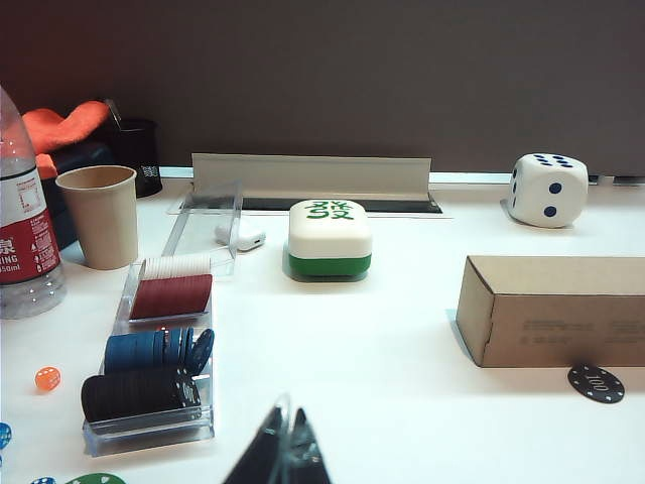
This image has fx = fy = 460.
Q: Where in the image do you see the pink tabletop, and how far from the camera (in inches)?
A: not in frame
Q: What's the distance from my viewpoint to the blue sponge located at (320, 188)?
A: not visible
